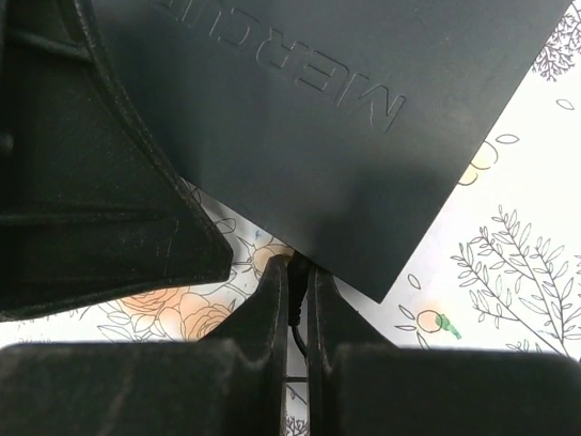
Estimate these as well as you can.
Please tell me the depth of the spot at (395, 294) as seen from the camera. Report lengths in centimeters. about 14.5 cm
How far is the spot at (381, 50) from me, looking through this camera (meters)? about 0.117 m
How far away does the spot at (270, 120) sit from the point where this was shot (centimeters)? about 12.8 cm
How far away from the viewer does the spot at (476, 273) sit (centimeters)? about 13.7 cm
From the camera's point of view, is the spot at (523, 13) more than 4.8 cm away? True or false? true
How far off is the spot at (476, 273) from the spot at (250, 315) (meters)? about 0.084 m
